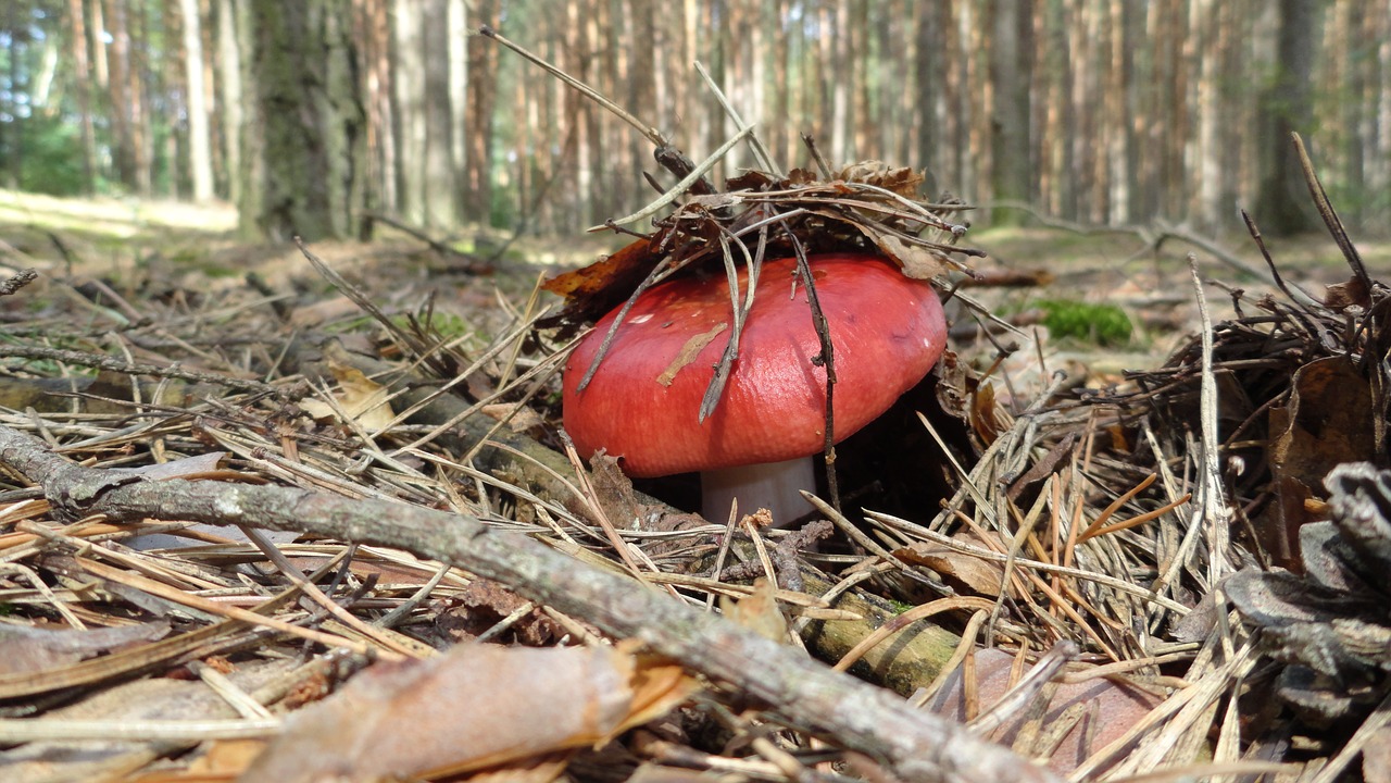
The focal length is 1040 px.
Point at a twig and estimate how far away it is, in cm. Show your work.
Position in the image: (680, 184)
Endpoints: (587, 231), (753, 128)
Apparent span = √((753 − 587)² + (231 − 128)²) = 195 px
Physical span ≈ 3.7 cm
Distance = focal length × physical span ÷ apparent span = 1040 × 3.7 ÷ 195 = 19.7 cm
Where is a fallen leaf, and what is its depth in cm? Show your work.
Position in the image: (956, 566)
Endpoints: (894, 549), (1003, 583)
Apparent span = √((1003 − 894)² + (583 − 549)²) = 114 px
Physical span ≈ 1.9 cm
Distance = focal length × physical span ÷ apparent span = 1040 × 1.9 ÷ 114 = 17.3 cm
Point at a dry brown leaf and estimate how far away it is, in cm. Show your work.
Position in the image: (470, 712)
Endpoints: (239, 779), (686, 679)
Apparent span = √((686 − 239)² + (779 − 679)²) = 458 px
Physical span ≈ 4.8 cm
Distance = focal length × physical span ÷ apparent span = 1040 × 4.8 ÷ 458 = 10.9 cm
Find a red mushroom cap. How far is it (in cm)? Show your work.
Position in the image: (761, 371)
Endpoints: (566, 415), (942, 315)
Apparent span = √((942 − 566)² + (415 − 315)²) = 389 px
Physical span ≈ 6.9 cm
Distance = focal length × physical span ÷ apparent span = 1040 × 6.9 ÷ 389 = 18.4 cm
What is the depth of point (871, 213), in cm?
21.8
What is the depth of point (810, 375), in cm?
17.6
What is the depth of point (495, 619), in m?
0.150
